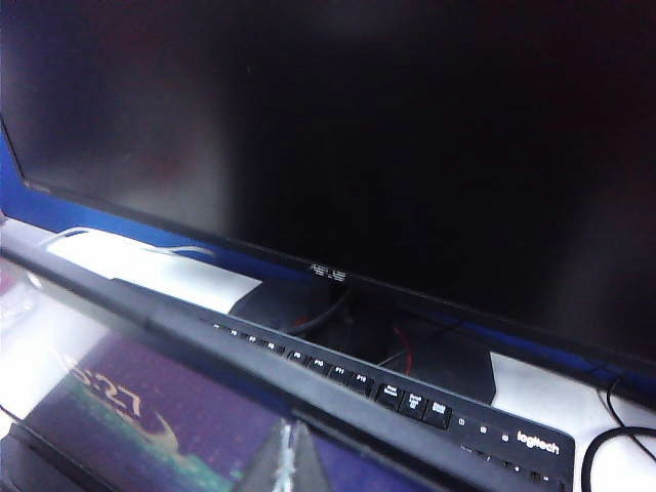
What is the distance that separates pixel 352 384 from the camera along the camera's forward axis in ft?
1.25

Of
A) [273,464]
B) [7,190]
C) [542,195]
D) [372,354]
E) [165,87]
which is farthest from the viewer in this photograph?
[7,190]

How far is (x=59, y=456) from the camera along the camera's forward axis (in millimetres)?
302

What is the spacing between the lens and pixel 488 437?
13.57 inches

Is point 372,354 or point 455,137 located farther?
point 372,354

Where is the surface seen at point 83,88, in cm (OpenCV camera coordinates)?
(-18.1, -11.3, 33.9)

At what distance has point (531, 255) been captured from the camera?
25.9 centimetres

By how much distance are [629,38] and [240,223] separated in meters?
0.25

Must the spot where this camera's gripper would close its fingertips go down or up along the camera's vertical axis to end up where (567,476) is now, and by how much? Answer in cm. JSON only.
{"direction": "down", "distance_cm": 12.4}

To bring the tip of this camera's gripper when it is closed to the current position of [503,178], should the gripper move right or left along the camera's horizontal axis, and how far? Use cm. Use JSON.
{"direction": "right", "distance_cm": 9.7}

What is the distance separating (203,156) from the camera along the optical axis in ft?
1.06

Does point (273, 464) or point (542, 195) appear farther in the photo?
point (542, 195)

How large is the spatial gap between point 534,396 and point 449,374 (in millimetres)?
77

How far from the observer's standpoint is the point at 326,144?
276 millimetres

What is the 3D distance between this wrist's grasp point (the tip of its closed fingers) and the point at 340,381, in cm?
29.9

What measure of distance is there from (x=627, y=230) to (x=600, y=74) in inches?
3.09

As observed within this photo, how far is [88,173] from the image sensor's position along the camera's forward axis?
1.272 feet

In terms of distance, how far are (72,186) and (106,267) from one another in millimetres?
179

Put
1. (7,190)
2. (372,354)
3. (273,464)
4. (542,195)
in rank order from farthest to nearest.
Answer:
1. (7,190)
2. (372,354)
3. (542,195)
4. (273,464)

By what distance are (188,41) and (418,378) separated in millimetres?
323

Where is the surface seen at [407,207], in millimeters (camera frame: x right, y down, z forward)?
(43, -22, 275)

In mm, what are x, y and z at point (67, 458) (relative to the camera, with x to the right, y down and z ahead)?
(-169, 136, 296)

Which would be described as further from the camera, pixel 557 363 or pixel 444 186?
pixel 557 363

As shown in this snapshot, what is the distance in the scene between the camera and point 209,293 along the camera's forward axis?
20.69 inches

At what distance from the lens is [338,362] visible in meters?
0.40

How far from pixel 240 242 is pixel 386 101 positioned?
161 mm

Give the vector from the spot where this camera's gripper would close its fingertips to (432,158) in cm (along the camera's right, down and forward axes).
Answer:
(6.2, -8.4, 15.8)
